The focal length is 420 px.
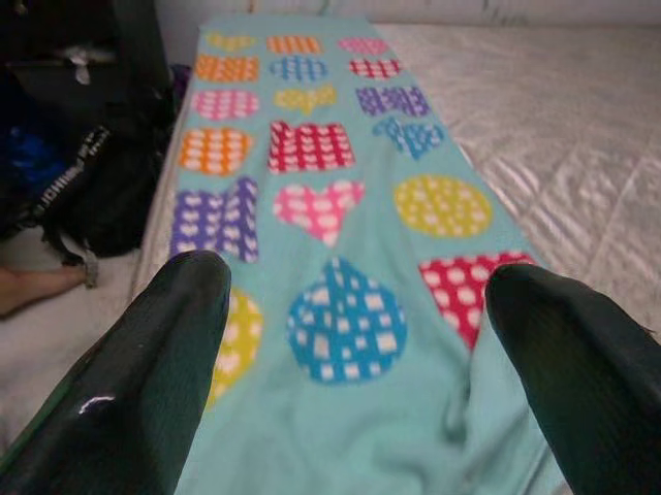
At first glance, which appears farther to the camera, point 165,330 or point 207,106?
point 207,106

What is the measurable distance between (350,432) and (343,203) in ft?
1.008

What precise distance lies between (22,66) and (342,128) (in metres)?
0.736

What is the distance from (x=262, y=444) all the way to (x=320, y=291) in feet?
0.527

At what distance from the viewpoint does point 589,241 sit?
21.10 inches

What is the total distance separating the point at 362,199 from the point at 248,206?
0.492ft

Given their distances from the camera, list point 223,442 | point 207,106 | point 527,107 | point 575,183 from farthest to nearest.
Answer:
point 527,107 > point 207,106 > point 575,183 > point 223,442

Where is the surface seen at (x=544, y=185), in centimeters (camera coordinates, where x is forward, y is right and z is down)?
(63.3, 32.2, -9.0)

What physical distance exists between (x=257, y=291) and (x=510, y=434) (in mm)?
259

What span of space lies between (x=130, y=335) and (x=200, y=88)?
840 millimetres

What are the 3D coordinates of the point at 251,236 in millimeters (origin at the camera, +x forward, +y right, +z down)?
(492, -95, -9)

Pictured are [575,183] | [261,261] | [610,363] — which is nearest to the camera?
[610,363]

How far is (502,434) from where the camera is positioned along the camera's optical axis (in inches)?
11.19

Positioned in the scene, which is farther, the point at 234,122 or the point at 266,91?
the point at 266,91

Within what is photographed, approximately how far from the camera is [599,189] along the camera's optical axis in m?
0.633

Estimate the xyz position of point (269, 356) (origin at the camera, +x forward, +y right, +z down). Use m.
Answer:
(0.364, -0.056, 0.098)

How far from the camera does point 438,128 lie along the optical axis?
2.452 ft

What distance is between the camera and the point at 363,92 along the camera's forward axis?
848 millimetres

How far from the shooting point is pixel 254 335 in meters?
0.386

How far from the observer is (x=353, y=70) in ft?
3.084

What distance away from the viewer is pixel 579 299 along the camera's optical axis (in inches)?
3.00

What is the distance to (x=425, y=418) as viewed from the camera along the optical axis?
0.331 metres

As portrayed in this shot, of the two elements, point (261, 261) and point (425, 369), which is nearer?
point (425, 369)
